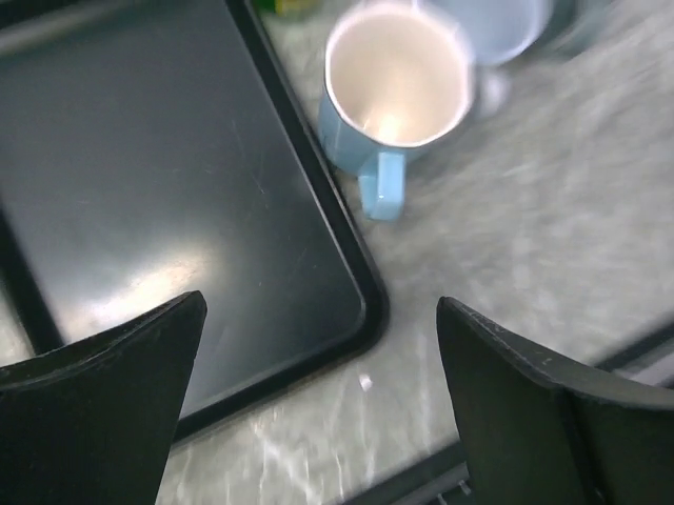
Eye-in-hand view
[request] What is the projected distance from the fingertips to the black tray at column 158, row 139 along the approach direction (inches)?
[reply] ~7.2 inches
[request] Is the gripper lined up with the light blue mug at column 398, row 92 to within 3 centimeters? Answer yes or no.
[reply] no
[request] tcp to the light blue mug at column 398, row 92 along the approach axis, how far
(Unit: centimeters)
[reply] ~16.4 centimeters
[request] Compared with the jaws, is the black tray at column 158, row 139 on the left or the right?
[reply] left
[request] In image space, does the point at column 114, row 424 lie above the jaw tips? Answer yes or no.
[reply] no
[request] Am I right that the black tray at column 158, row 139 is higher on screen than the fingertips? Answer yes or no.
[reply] yes
